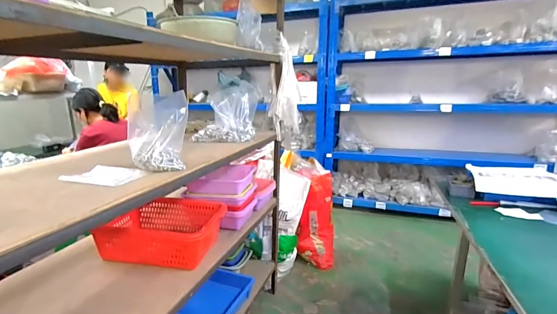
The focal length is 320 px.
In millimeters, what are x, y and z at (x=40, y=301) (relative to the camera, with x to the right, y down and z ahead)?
(-684, 414, 856)

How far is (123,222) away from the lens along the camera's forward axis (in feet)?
4.121

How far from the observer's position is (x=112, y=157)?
3.748 feet

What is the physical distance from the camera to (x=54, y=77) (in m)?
2.031

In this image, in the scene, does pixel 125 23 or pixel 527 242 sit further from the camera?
pixel 527 242

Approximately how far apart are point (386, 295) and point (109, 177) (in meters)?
1.619

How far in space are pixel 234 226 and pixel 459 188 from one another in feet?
3.100

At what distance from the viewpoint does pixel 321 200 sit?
2.047 m

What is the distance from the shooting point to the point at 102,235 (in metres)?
1.097

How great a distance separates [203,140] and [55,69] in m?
1.425

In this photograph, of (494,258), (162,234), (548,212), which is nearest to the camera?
(494,258)

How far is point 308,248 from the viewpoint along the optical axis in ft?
6.932

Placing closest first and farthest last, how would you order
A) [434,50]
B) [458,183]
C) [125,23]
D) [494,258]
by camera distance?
[125,23]
[494,258]
[458,183]
[434,50]

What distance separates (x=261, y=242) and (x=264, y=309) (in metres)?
0.362

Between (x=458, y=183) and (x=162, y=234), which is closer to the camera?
(x=162, y=234)

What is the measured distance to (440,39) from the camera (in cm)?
255.1

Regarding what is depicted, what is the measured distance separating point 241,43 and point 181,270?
0.975 m

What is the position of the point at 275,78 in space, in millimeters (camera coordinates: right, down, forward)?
(-18, -388, 1585)

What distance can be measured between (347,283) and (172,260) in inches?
50.37

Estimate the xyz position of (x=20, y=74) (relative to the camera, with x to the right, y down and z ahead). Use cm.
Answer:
(-155.2, -49.7, 181.2)

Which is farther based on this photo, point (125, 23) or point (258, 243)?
point (258, 243)

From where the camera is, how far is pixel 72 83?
7.228 feet

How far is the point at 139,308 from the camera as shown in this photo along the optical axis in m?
0.875
